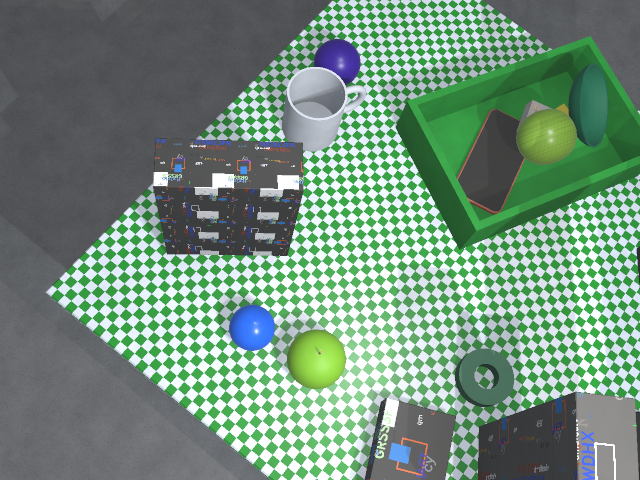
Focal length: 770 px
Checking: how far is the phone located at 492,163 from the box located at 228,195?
0.437 metres

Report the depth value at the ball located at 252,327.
0.924 metres

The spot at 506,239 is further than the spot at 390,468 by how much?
0.160 metres

